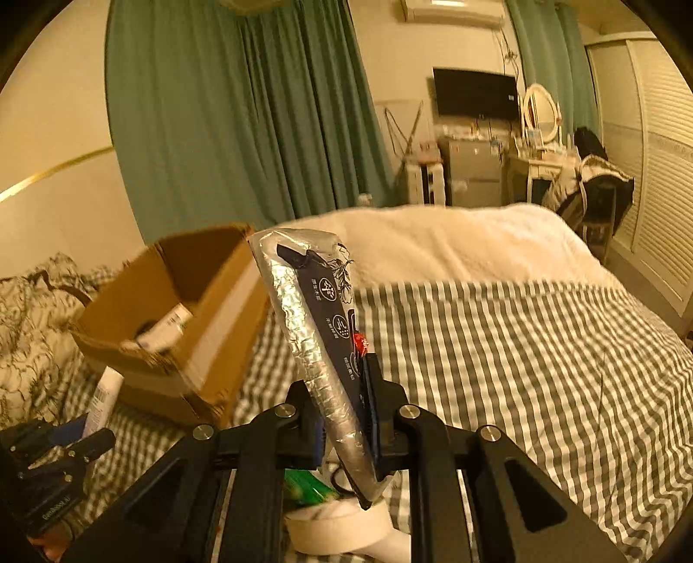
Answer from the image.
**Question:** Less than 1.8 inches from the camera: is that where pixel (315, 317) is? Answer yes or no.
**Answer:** no

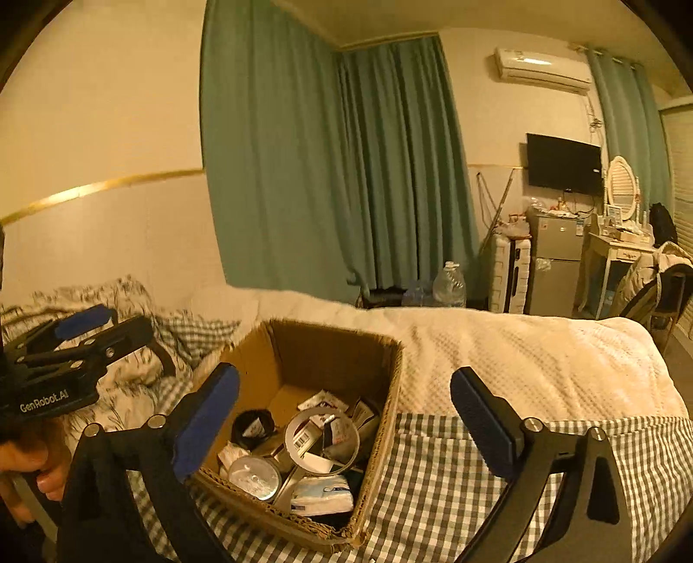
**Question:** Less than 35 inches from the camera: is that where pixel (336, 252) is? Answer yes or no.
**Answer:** no

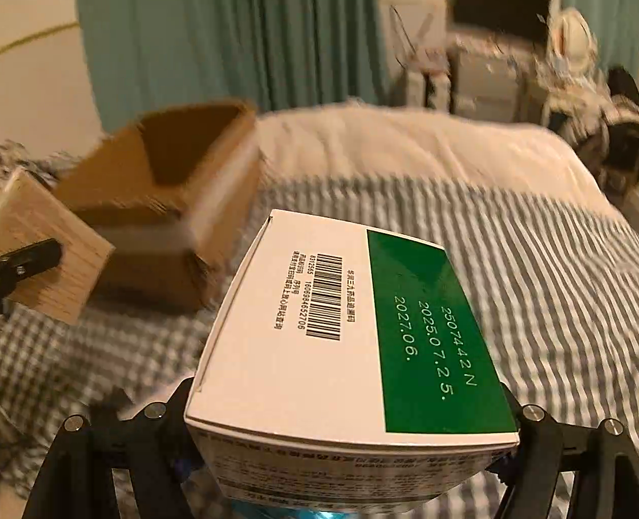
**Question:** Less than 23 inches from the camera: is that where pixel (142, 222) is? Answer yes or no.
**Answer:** yes

